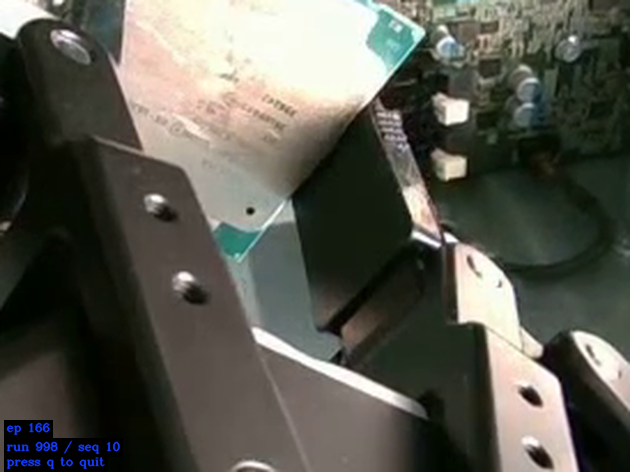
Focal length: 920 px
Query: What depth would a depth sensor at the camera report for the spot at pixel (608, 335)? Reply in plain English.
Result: 26.1 cm or so.
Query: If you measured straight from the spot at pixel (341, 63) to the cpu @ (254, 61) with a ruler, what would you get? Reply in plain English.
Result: That's roughly 1.4 cm.
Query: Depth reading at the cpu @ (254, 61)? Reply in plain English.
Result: 14.8 cm from the camera.
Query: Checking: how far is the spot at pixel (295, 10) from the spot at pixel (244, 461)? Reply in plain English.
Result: It comes to 9.2 cm.
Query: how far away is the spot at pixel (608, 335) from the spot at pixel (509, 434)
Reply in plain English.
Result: The distance is about 17.6 cm.
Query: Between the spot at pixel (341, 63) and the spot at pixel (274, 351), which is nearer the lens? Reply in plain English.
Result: Pretty sure it's the spot at pixel (274, 351).
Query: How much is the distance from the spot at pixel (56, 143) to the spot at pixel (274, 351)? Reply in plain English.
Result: The distance is about 3.2 cm.
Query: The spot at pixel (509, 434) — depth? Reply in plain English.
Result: The depth is 9.6 cm.
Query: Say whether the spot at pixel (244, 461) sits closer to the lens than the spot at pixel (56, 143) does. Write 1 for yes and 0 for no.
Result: 1
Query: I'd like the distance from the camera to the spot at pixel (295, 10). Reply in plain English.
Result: Somewhere near 14.5 cm.
